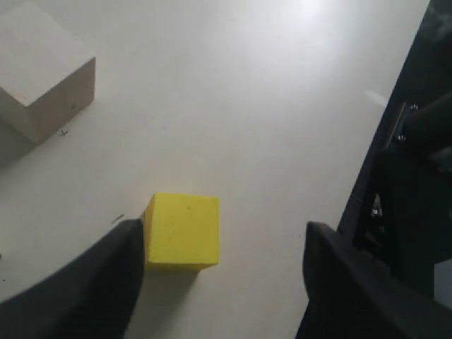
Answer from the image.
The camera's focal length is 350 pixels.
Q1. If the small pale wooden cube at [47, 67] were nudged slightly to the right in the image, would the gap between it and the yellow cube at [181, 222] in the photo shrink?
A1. Yes

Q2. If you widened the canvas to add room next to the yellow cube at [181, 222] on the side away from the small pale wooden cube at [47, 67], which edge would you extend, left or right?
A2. Right

